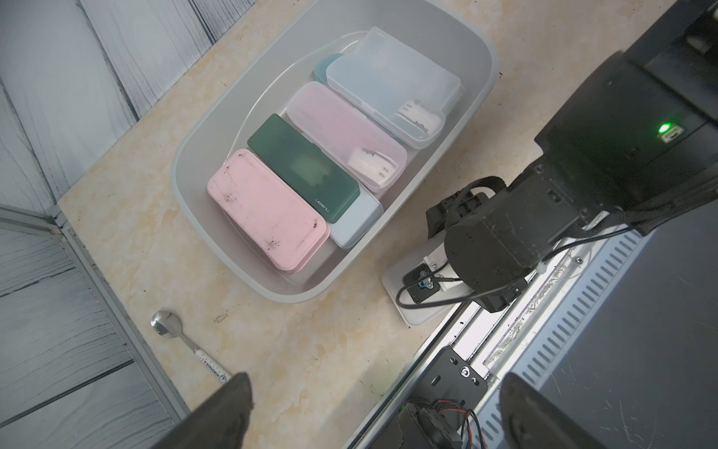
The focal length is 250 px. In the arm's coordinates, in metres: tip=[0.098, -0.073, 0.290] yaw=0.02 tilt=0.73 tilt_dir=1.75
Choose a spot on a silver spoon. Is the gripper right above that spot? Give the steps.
Silver spoon: pixel (166, 322)
Where the gripper would land: (392, 322)
Error right in the picture ~ -0.360 m
Error up in the picture ~ -0.004 m
Picture right, in the arm's axes = (cos(yaw), sin(yaw)) = (cos(0.02), sin(0.02)) = (1.000, 0.020)
Picture up, in the arm's axes = (-sin(yaw), cos(yaw)) = (-0.020, 1.000)
Move = error right * picture right + error up * picture up = -0.360 * (1.000, 0.020) + (-0.004) * (-0.020, 1.000) = (-0.360, -0.011) m
Goal = tip + move = (0.098, -0.073) + (-0.360, -0.011) = (-0.262, -0.084) m
Distance to move = sqrt((-0.360)**2 + (-0.011)**2) = 0.360 m
Lined up (within 0.02 m)? 0.360 >= 0.02, so no
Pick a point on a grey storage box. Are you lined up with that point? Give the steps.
Grey storage box: pixel (186, 155)
Where the gripper would land: (392, 322)
Error right in the picture ~ -0.314 m
Error up in the picture ~ 0.234 m
Picture right, in the arm's axes = (cos(yaw), sin(yaw)) = (cos(0.02), sin(0.02)) = (1.000, 0.020)
Picture up, in the arm's axes = (-sin(yaw), cos(yaw)) = (-0.020, 1.000)
Move = error right * picture right + error up * picture up = -0.314 * (1.000, 0.020) + 0.234 * (-0.020, 1.000) = (-0.319, 0.228) m
Goal = tip + move = (0.098, -0.073) + (-0.319, 0.228) = (-0.221, 0.155) m
Distance to move = sqrt((-0.319)**2 + 0.228**2) = 0.392 m
Lined up (within 0.02 m)? 0.392 >= 0.02, so no
